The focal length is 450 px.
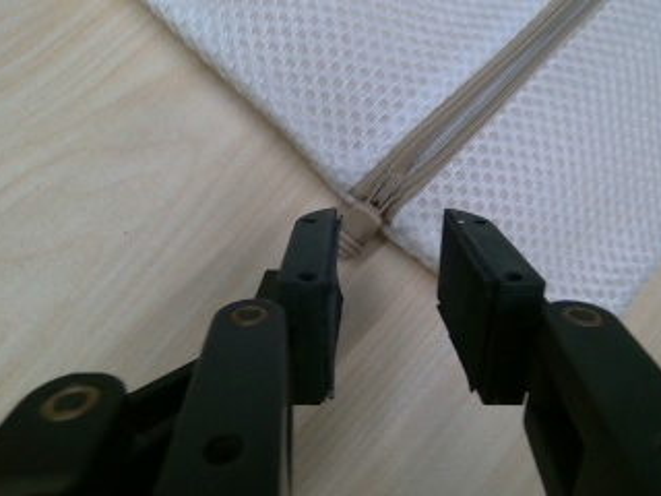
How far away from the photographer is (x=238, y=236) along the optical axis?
0.13 m

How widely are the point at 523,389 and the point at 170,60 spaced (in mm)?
129

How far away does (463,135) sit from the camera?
0.14 metres

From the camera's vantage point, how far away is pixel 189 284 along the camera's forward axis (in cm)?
12.8

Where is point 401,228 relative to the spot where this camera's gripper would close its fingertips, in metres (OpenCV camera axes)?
(0.004, -0.008, 0.021)

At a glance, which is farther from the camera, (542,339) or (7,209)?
(7,209)

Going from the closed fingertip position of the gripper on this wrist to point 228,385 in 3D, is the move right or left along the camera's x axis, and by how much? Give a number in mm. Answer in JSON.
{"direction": "left", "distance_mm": 30}

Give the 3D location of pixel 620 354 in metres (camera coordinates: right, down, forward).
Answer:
(0.042, 0.015, 0.061)

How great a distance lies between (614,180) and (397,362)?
94mm

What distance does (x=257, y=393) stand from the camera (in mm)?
58

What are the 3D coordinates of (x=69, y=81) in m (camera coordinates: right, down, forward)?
(-0.074, -0.047, 0.132)

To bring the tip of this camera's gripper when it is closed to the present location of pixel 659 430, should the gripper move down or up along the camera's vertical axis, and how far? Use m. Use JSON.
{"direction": "down", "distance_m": 0.019}

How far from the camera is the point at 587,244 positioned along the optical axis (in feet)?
0.45

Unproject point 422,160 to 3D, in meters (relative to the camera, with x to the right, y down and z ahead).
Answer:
(0.028, -0.027, 0.135)

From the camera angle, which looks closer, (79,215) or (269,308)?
(269,308)

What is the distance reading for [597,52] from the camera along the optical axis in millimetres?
145

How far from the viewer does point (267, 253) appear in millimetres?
131

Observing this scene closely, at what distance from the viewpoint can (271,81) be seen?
0.14 meters

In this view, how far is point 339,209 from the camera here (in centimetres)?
13.5

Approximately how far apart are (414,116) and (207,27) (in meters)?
0.07

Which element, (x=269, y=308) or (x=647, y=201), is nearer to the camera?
(x=269, y=308)

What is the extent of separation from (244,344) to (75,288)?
8.1cm

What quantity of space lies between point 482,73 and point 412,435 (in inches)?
4.46

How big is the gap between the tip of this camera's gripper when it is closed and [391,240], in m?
0.03

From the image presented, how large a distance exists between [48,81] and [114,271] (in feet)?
0.19
